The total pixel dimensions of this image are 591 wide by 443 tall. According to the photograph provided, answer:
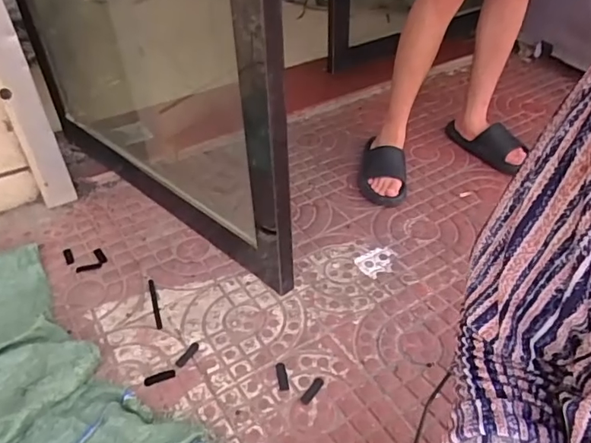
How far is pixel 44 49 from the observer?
1.35 meters

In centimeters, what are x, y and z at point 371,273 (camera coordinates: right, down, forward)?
(17.2, 11.7, 113.5)

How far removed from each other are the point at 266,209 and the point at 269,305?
0.23m

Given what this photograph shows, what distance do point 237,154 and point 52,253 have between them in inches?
22.30

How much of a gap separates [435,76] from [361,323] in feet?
4.53

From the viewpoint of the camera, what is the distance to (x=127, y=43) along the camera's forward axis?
1462 mm

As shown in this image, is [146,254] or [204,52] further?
[204,52]

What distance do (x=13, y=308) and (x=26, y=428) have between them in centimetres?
30.8

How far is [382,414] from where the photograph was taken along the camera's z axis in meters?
0.87

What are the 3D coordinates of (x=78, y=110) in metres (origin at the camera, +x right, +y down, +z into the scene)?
(-0.652, -0.334, 1.529)

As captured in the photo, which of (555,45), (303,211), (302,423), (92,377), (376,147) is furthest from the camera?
(555,45)

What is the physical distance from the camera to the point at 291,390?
89.9 centimetres

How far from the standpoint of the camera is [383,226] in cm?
128.4

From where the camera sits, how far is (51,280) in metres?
1.14

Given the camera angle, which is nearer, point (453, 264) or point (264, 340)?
point (264, 340)

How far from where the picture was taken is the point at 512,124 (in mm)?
1760

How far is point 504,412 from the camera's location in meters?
0.30

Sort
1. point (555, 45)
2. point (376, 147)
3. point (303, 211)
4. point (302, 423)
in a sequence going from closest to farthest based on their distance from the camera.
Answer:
point (302, 423) < point (303, 211) < point (376, 147) < point (555, 45)

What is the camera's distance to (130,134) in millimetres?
1643

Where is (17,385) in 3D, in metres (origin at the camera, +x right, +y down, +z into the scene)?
(-0.503, 0.297, 0.917)

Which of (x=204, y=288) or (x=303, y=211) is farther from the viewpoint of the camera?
(x=303, y=211)

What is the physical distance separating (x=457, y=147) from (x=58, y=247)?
1.17 meters

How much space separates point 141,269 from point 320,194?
0.52 meters
